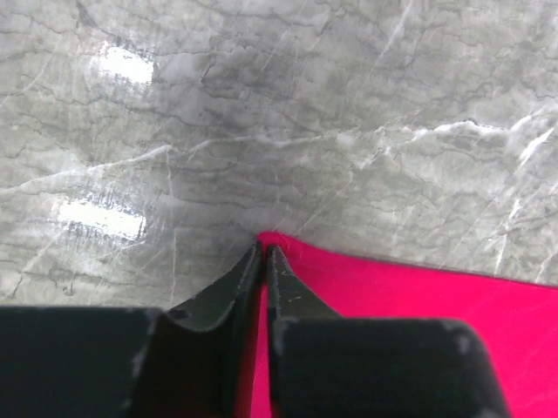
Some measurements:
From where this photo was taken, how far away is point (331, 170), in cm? 14.8 centimetres.
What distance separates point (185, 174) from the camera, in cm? 13.5 centimetres.
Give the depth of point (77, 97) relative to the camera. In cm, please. 11.8 centimetres.
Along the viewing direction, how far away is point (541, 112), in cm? 16.2 centimetres.
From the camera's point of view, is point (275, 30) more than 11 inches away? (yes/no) No.
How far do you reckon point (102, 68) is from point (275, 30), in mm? 63 millimetres.
